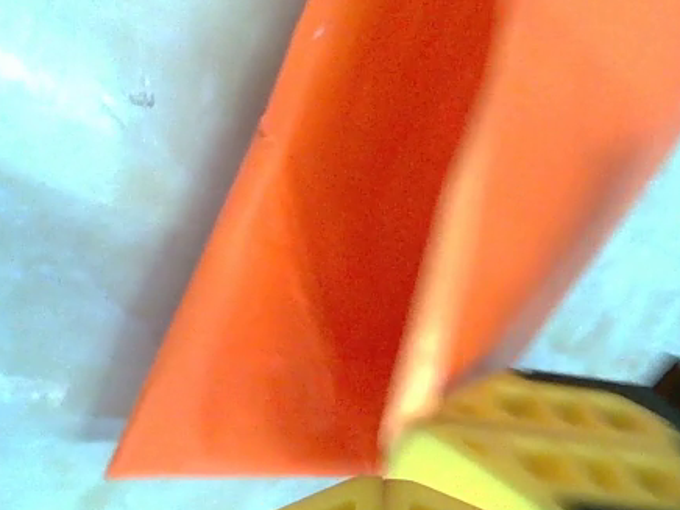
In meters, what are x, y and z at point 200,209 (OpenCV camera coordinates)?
(-0.037, -0.012, 0.167)

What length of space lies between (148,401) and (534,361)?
21.9 cm

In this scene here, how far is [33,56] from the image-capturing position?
0.132m

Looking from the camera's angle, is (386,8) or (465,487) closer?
(465,487)

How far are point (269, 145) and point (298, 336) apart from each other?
59 millimetres

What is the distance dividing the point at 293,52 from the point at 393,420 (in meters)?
0.098

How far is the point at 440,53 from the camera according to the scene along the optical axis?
0.176 metres

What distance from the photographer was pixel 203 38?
152mm

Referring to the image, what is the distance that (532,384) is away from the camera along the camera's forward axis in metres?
0.147

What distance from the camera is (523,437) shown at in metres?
0.127

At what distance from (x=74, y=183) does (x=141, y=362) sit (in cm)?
5.4

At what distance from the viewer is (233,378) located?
0.593 feet

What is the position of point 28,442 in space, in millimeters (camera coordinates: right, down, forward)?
(-79, 48, 159)

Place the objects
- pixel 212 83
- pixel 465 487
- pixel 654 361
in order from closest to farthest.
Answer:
pixel 465 487
pixel 212 83
pixel 654 361

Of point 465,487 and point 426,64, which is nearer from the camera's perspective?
point 465,487

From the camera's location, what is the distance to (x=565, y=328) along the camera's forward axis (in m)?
0.329

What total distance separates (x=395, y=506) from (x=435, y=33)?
0.448ft

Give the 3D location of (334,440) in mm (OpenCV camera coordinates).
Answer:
(-2, 65, 211)

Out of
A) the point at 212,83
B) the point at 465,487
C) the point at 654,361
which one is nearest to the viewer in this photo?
the point at 465,487

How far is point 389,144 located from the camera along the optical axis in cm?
18.1

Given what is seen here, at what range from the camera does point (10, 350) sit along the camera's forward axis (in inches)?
5.85

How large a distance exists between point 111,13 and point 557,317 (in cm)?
26.1

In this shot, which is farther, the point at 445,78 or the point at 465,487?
the point at 445,78
